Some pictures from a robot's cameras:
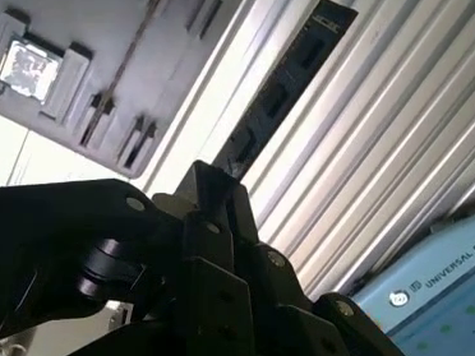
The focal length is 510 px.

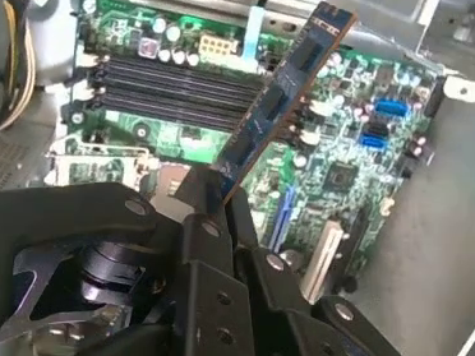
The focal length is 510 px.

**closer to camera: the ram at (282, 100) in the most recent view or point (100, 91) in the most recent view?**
the ram at (282, 100) in the most recent view

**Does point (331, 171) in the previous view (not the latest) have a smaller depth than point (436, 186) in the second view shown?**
no

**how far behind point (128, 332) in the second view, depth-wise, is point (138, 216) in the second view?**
1.1 inches

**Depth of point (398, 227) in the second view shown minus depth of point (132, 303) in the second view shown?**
10.5 inches

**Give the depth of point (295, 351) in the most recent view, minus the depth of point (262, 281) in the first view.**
-1.0 inches

